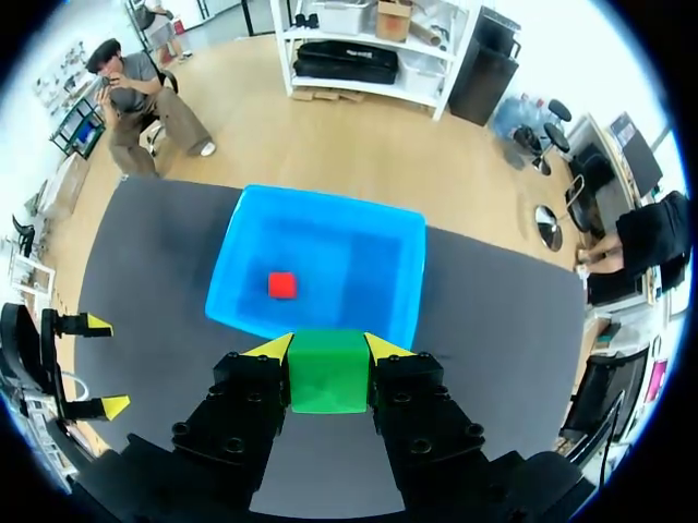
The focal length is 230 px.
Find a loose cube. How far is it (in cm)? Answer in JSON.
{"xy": [281, 286], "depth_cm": 27.0}
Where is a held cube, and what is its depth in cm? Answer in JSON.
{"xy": [328, 376], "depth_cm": 8.8}
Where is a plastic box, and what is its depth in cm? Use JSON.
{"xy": [417, 274], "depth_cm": 23.6}
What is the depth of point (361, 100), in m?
1.395
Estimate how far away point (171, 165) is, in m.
1.298
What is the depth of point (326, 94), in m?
1.352
